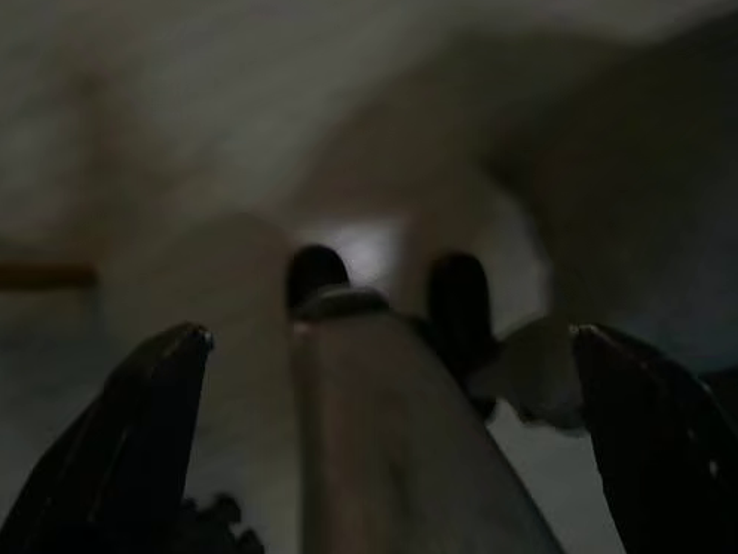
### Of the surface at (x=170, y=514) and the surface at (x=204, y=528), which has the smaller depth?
the surface at (x=170, y=514)

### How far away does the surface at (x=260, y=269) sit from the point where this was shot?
632 mm

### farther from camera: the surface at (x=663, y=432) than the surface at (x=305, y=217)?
no

